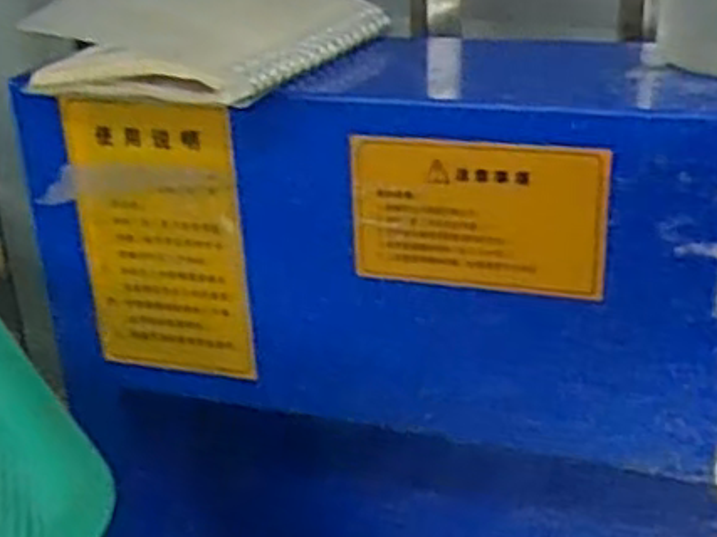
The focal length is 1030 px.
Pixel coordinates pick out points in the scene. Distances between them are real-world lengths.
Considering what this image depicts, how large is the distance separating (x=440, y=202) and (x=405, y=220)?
1.7 centimetres

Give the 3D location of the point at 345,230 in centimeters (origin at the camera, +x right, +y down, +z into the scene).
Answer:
(-0.6, -1.6, 42.8)

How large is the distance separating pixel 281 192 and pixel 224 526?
36.8 cm

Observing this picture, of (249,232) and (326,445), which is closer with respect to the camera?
(249,232)

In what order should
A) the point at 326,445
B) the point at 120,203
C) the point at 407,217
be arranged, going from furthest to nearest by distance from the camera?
1. the point at 326,445
2. the point at 120,203
3. the point at 407,217

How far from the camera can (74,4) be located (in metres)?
0.428

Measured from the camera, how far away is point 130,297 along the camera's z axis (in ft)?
1.546

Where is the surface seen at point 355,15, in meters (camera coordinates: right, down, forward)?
(-0.002, -0.118, 0.481)

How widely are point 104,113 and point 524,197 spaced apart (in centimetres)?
18.1

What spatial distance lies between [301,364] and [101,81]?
0.481ft

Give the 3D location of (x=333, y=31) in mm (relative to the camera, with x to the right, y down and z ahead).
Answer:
(-11, -106, 460)

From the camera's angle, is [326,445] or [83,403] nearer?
[83,403]

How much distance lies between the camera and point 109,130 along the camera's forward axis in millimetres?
440

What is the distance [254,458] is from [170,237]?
1.065 ft

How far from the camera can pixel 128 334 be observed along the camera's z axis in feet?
1.576

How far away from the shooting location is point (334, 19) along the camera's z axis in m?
0.481

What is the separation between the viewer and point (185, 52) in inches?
16.10

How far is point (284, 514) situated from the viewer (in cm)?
74.3

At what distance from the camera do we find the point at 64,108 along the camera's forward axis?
17.23 inches

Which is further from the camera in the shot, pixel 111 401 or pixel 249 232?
pixel 111 401

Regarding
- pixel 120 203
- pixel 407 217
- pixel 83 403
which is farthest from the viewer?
pixel 83 403

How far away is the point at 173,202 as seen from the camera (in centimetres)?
44.3

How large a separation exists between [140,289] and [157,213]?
0.040 m
